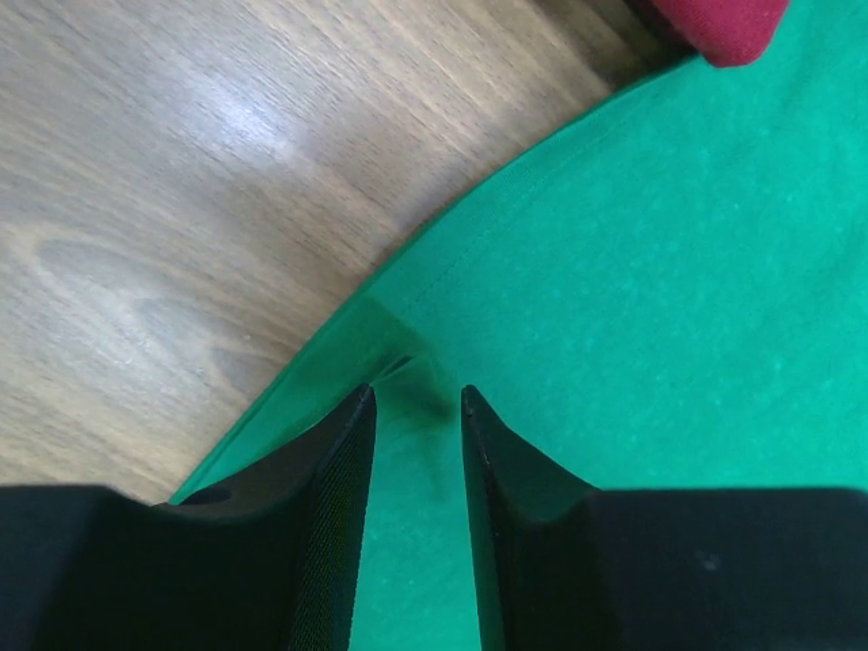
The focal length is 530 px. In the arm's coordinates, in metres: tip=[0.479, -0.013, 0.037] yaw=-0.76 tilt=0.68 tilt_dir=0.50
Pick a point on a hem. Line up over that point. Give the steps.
Hem: at (408, 305)
Spot straight below the gripper: (405, 382)
Error right in the image ≈ 0.001 m
Error up in the image ≈ 0.023 m
Image right, in the arm's axes = (cos(yaw), sin(yaw)) = (cos(-0.76), sin(-0.76)) = (0.725, -0.689)
Image up, in the arm's axes = (-sin(yaw), cos(yaw)) = (0.689, 0.725)
Move = error right * image right + error up * image up = 0.001 * (0.725, -0.689) + 0.023 * (0.689, 0.725) = (0.017, 0.016) m
New position = tip + move = (0.479, -0.013) + (0.017, 0.016) = (0.496, 0.003) m
Length of the move = sqrt(0.017^2 + 0.016^2) = 0.023 m
Lined up before moving (within 0.02 m)? 0.023 >= 0.02, so no
